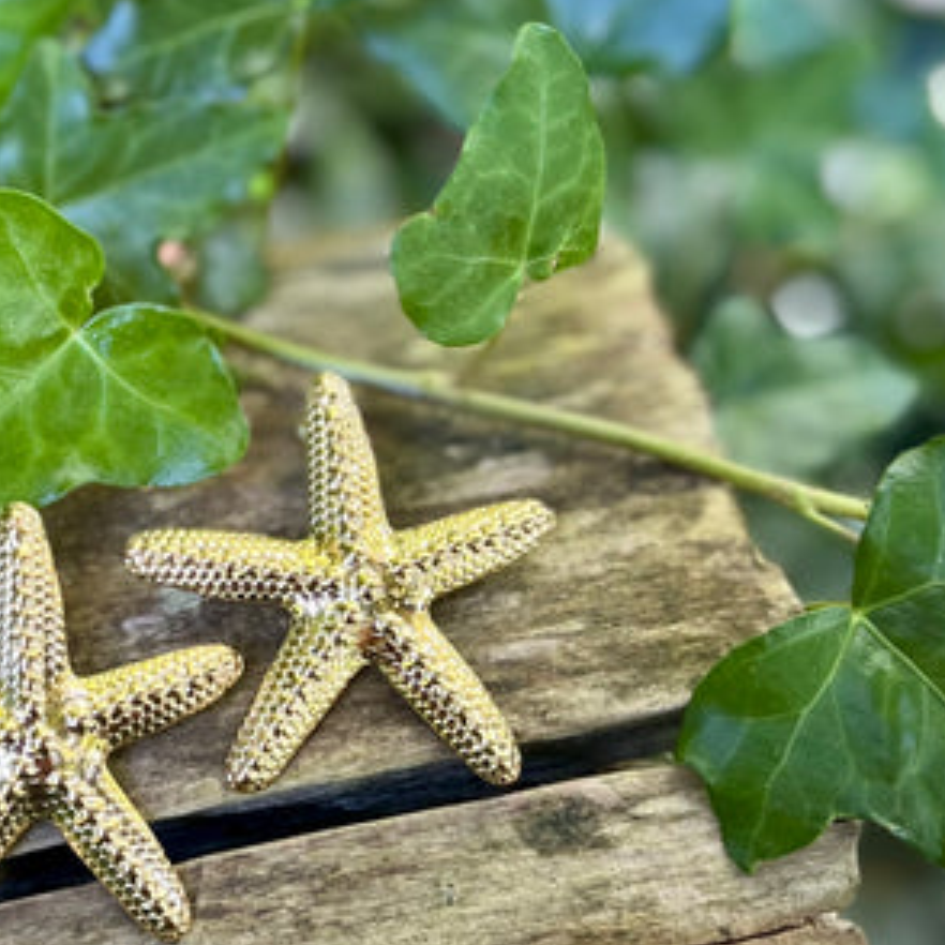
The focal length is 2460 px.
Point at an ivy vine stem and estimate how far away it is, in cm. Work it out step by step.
Location: (554, 419)
Opposite edges: (188, 310), (863, 515)
Size in pixels = √((863 - 188)² + (515 - 310)²) = 705 px
Real size ≈ 7.0 cm
Distance from the camera = focal length · real size / size in pixels = 2460 · 7.0 / 705 = 24.4 cm
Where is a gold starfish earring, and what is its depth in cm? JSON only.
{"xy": [30, 744], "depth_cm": 22.7}
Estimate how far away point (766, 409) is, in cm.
29.4
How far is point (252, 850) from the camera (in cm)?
23.4
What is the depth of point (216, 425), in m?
0.23
